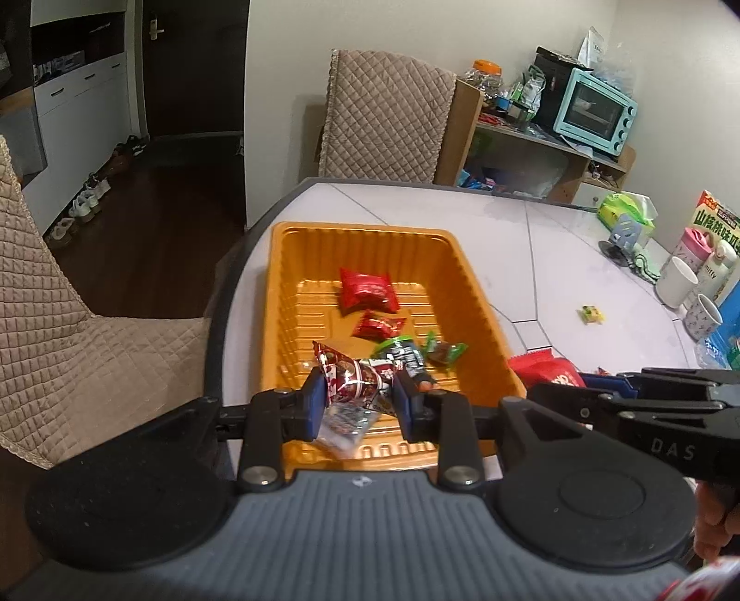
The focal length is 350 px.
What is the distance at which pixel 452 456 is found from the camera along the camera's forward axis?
0.220 feet

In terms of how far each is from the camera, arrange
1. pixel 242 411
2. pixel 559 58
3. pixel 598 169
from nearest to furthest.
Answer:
pixel 242 411, pixel 559 58, pixel 598 169

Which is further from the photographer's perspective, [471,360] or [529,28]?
[529,28]

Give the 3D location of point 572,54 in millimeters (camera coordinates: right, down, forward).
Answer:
(978, -1100, 1079)

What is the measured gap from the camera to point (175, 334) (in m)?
0.70

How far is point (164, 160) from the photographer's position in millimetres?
2181

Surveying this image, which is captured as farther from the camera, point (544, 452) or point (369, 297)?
point (369, 297)

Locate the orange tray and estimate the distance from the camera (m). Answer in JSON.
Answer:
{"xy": [467, 273], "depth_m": 0.365}

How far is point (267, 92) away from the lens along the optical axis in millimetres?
1161

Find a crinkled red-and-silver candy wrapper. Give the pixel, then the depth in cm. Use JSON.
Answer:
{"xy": [354, 379], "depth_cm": 14.6}

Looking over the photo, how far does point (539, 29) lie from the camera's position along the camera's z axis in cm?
101.4

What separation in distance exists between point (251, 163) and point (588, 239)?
130.6 centimetres

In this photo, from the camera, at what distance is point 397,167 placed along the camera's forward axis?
1207 mm

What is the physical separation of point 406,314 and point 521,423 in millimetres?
320

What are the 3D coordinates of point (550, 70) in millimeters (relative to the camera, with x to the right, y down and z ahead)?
(762, -893, 1019)

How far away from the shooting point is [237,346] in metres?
0.33

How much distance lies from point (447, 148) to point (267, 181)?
0.80 meters

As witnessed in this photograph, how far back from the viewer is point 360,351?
34.9cm

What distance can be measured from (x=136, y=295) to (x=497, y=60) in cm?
184.4
